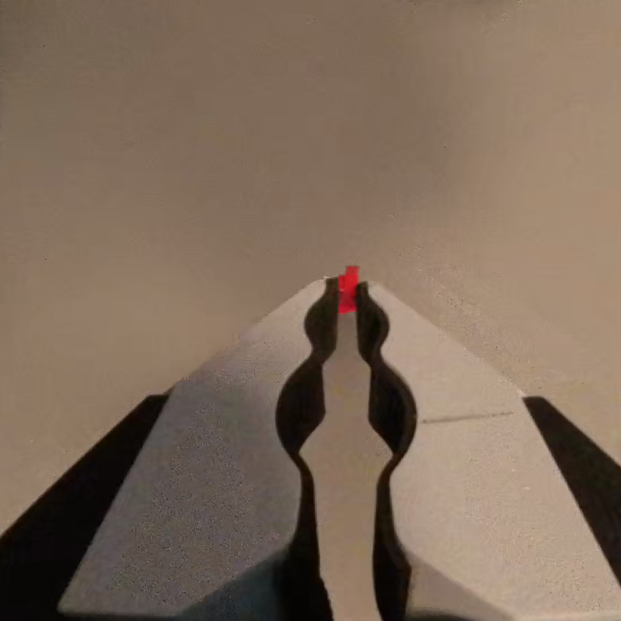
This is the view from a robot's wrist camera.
What depth does the camera see the spot at pixel (177,355) at? No need to be exact.
0.21 m

Depth of the spot at pixel (61,307) from the viewer? No need to be exact.
0.23 m

Camera-to-spot at pixel (302,44) range? No need to be exact.
0.16 m

The spot at pixel (215,545) further away than the spot at pixel (244,296)? Yes or no?
no

What's the z-distance of the spot at pixel (388,280) from the camera? No need to be exact.
0.17 m

